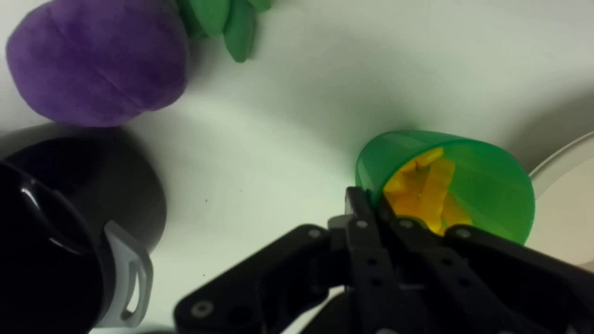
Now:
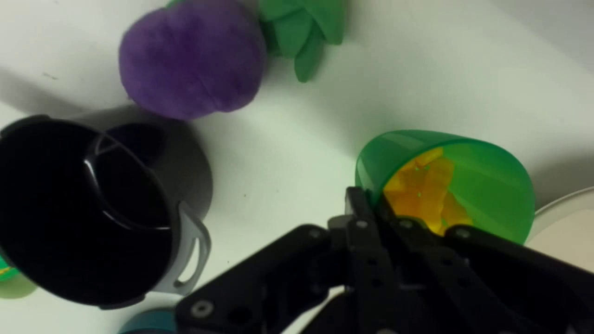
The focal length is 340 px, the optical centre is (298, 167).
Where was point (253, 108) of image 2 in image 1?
[193, 100]
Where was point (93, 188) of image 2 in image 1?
[36, 215]
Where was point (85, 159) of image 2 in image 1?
[22, 188]
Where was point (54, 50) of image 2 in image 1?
out of view
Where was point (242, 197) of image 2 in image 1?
[203, 202]
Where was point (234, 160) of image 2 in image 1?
[186, 163]
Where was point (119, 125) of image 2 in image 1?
[23, 145]
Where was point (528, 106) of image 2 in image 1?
[507, 51]
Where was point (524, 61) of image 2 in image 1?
out of view
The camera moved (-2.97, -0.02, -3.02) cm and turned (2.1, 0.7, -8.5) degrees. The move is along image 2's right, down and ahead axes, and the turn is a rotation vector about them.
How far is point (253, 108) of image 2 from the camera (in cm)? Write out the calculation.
Same point in image 1: (193, 100)
Lens distortion: small
Without the rotation = (193, 100) rotated by (-2.1, -0.7, 8.5) degrees = (199, 98)
Parallax in x = 199 - 253 = -54 px
Pixels from centre = 199 - 298 = -99 px
Depth = (focal length * move right - pixels from centre * move ahead) / parallax = (340 * (-2.97) - (-99) * (-3.02)) / (-54) = (-1009.8 - 298.98) / (-54) = -1308.78 / (-54) = 24.2 cm
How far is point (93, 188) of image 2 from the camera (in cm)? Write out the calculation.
Same point in image 1: (36, 215)
Lens distortion: small
Without the rotation = (36, 215) rotated by (-2.1, -0.7, 8.5) degrees = (23, 188)
Parallax in x = 23 - 93 = -70 px
Pixels from centre = 23 - 298 = -275 px
Depth = (focal length * move right - pixels from centre * move ahead) / parallax = (340 * (-2.97) - (-275) * (-3.02)) / (-70) = (-1009.8 - 830.5) / (-70) = -1840.3 / (-70) = 26.3 cm
